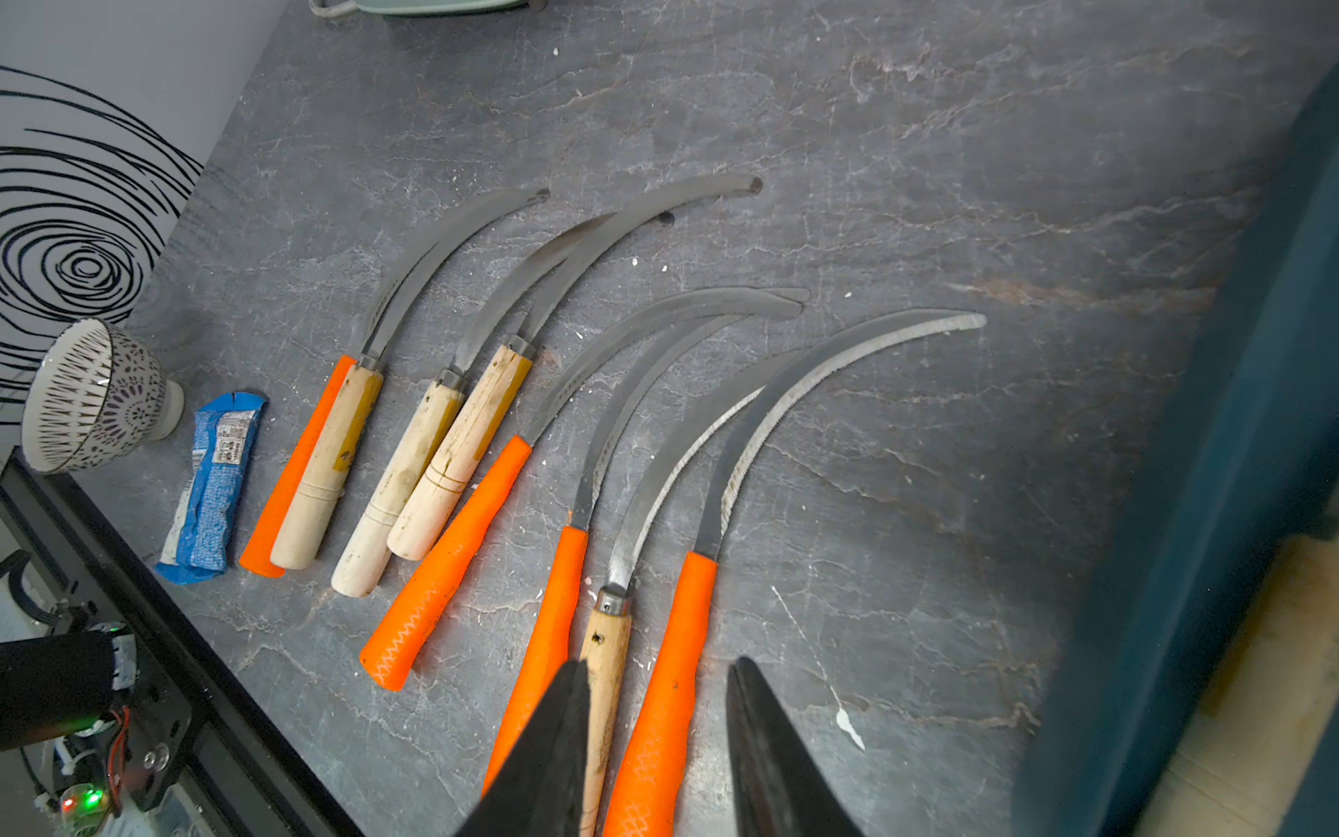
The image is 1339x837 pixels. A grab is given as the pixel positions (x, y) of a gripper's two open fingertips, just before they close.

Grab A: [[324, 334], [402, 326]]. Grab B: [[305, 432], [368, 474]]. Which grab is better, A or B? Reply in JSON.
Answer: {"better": "B", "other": "misses"}

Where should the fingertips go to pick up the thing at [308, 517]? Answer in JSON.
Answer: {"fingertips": [[305, 412], [374, 480]]}

